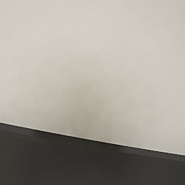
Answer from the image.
[request] Please report the distance between the lens and the spot at pixel (178, 114). Report lengths in cm.
[reply] 18.0 centimeters
[request] How far does the camera sit from the spot at pixel (112, 166)? Report lengths in cm.
[reply] 17.5 centimeters
[request] Find the distance between the spot at pixel (176, 142) and the spot at pixel (78, 95). Report lengths in cm.
[reply] 10.3 centimeters
